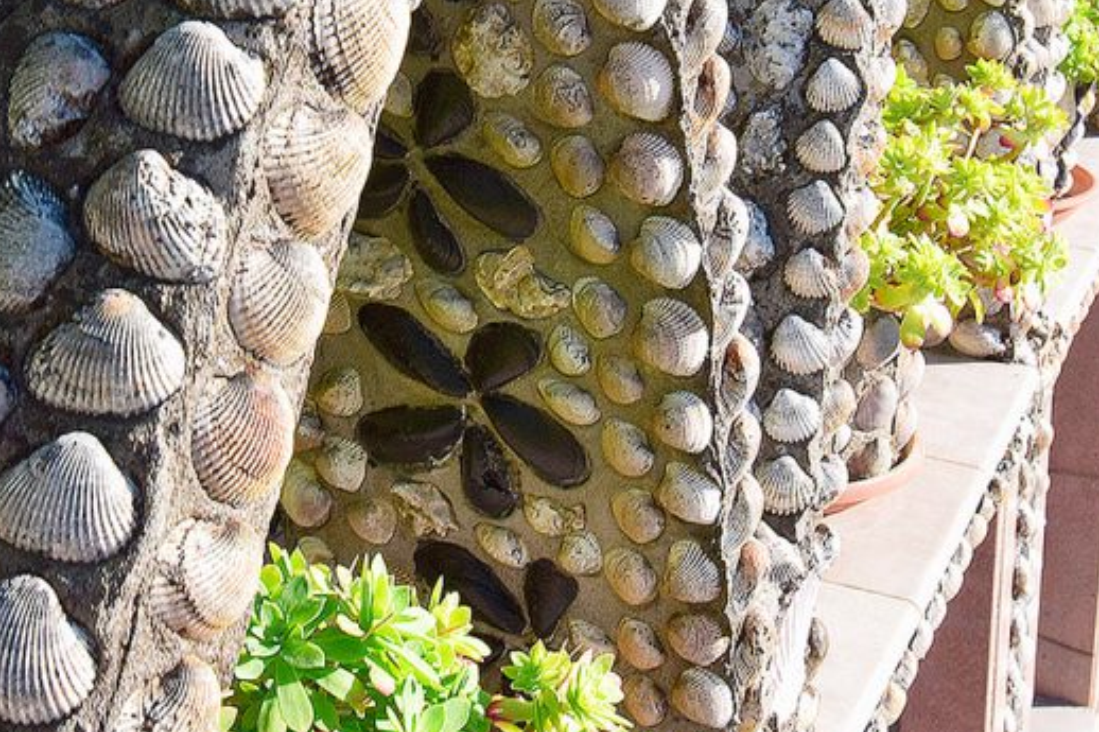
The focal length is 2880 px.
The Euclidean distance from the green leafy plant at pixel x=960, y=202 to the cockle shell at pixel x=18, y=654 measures 76 cm.
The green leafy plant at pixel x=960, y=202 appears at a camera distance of 127 cm.
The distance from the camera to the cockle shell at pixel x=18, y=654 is 60 cm.
